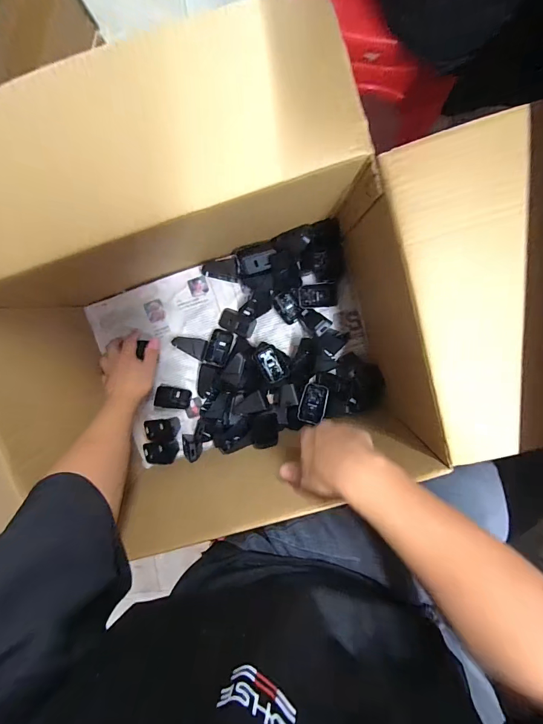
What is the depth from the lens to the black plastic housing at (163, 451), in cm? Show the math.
Edge pixels: (143, 450), (179, 450)
Physical span across the view ≈ 7.5 cm
Apparent span = 179 − 143 = 36 px
Focal length ≈ 350 px
Depth = focal length × physical span ÷ apparent span = 350 × 7.5 ÷ 36 = 72.9 cm
